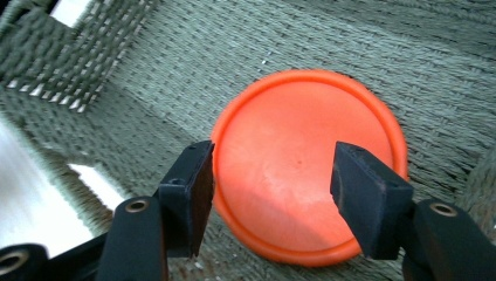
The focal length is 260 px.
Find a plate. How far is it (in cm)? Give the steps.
Pixel: (307, 163)
Edges: (246, 246), (358, 82)
Span in pixels = sqrt((358 - 246)^2 + (246 - 82)^2) = 199 px
Real span: about 15.2 cm
Depth = focal length * real span / span in pixels = 260 * 15.2 / 199 = 19.9 cm
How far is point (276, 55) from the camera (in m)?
0.248
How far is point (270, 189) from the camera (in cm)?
20.1
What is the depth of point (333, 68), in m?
0.223
